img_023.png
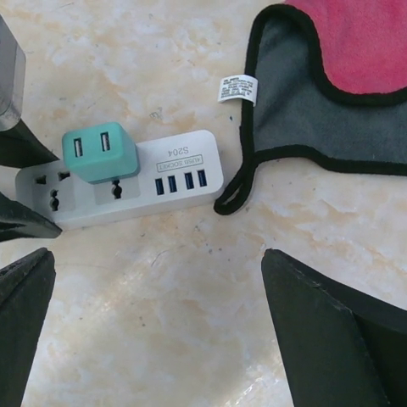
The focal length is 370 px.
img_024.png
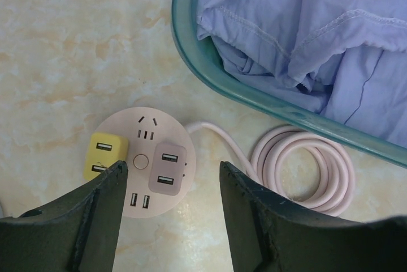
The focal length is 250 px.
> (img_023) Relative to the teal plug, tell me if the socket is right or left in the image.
right
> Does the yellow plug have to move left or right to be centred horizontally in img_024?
right
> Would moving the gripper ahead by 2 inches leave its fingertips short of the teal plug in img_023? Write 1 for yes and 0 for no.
1
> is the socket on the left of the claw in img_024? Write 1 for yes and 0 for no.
1
